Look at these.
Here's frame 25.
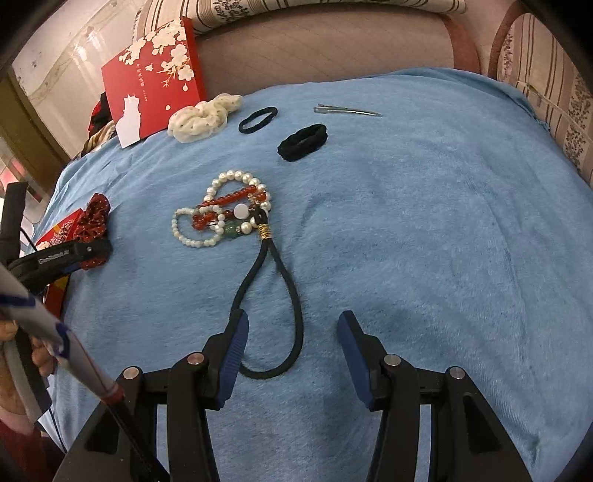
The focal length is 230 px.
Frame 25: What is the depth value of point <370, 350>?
8.1 centimetres.
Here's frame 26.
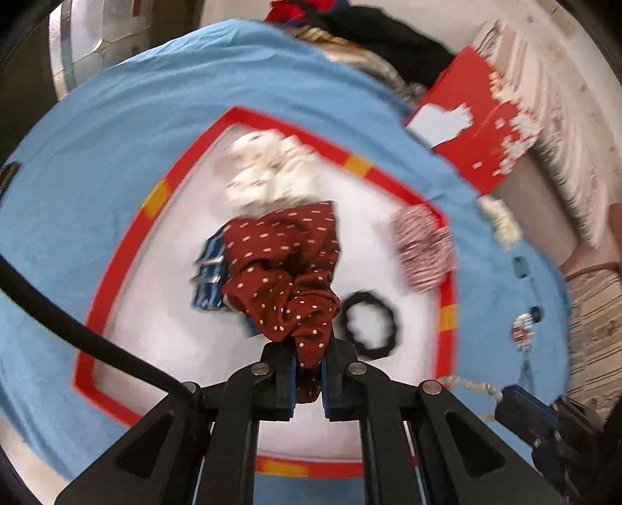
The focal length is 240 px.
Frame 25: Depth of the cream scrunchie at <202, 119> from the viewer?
About 27.2 centimetres from the camera.
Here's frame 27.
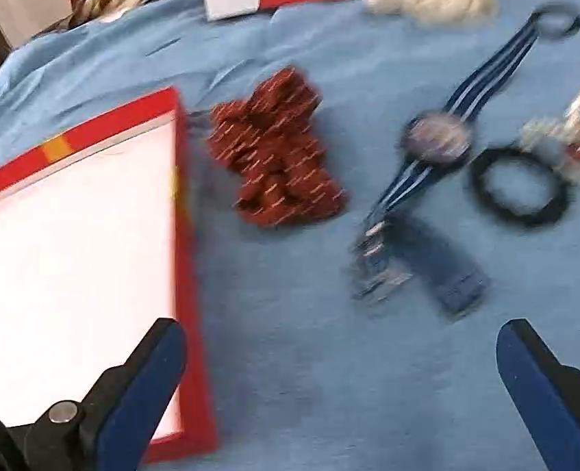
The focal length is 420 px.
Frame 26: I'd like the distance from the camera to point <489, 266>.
The depth is 29.3 centimetres.
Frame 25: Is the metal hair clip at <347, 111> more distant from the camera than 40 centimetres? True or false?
False.
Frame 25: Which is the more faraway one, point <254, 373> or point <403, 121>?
Point <403, 121> is further.
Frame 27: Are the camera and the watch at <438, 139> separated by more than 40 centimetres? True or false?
False.
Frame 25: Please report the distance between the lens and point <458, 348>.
Maybe 9.9 centimetres.
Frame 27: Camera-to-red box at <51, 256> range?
25.9 centimetres.
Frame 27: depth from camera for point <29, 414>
Looks like 18.6 centimetres.
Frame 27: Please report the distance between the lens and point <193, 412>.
Depth: 15.5 centimetres.
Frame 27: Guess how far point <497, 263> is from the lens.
Its depth is about 17.7 centimetres.
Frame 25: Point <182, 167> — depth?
24.7 centimetres.
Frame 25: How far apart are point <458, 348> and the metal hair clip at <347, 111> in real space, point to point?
~27.2 centimetres
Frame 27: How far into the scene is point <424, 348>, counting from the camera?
That's 16.4 centimetres.
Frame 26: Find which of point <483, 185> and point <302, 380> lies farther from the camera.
Farther: point <483, 185>
